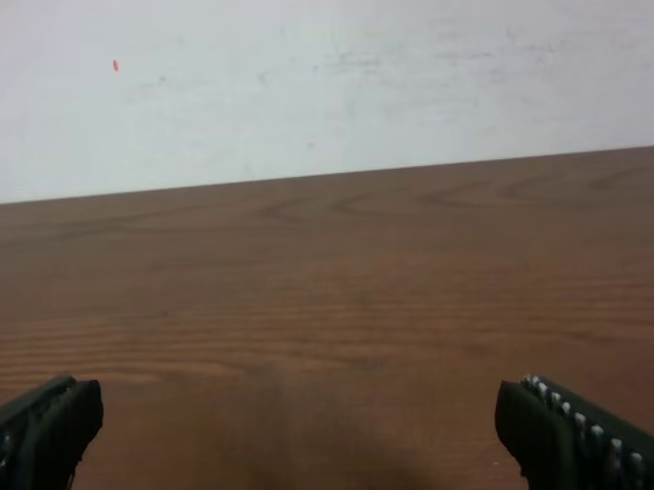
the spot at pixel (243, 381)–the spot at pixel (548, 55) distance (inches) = 21
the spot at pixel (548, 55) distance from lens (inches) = 22
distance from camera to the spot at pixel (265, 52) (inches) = 21
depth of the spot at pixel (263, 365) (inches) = 13
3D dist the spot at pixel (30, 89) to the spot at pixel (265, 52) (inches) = 12
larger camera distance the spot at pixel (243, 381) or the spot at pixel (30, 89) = spot at pixel (30, 89)
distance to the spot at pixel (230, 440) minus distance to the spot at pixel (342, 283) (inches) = -5
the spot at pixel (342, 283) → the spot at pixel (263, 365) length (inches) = 4
